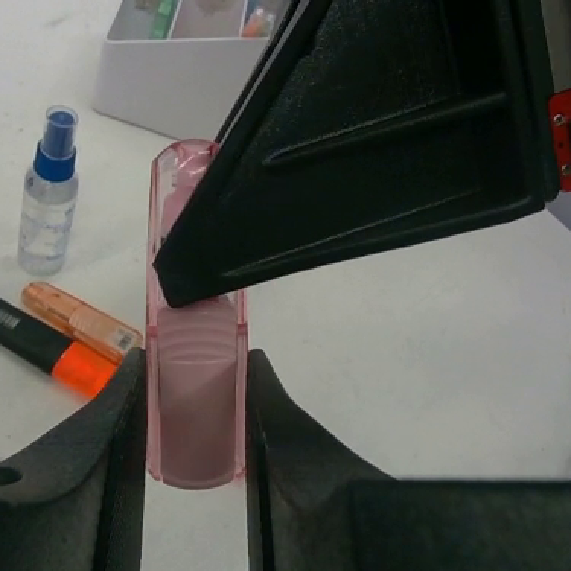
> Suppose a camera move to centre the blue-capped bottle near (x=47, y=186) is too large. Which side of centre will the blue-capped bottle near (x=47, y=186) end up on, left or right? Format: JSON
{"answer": "right"}
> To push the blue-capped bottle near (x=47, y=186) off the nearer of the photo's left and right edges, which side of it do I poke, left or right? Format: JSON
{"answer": "right"}
